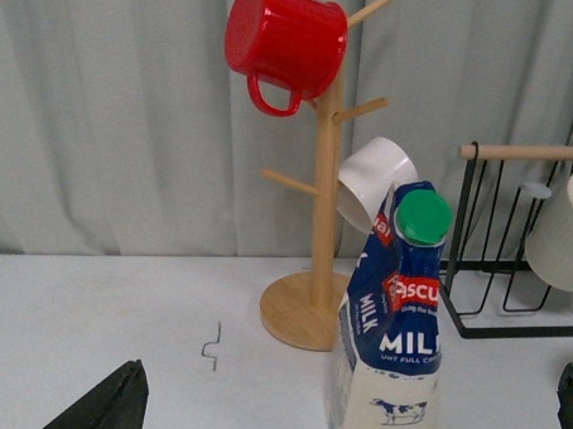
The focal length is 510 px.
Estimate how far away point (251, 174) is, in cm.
53.7
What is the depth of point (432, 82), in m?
0.49
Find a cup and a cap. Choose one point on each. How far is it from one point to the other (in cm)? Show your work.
Cup: at (285, 37), depth ≈ 34.2 cm
Cap: at (425, 213), depth ≈ 27.9 cm
Offset in the image plane ≈ 14.9 cm
Depth offset = 34.2 - 27.9 = 6.3 cm
Straight-line distance = √(offset in the image plane² + depth offset²) = √(14.9² + 6.3²) = 16.2 cm
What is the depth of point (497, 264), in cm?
60.6
